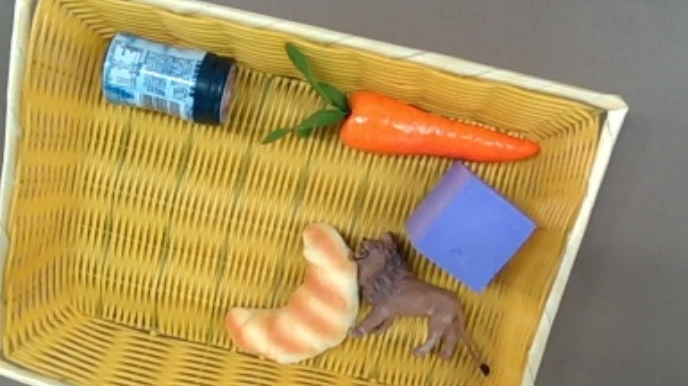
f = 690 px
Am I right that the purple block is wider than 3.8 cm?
Yes

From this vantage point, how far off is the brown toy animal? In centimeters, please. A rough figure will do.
51 cm

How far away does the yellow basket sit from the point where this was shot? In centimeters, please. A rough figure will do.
52 cm

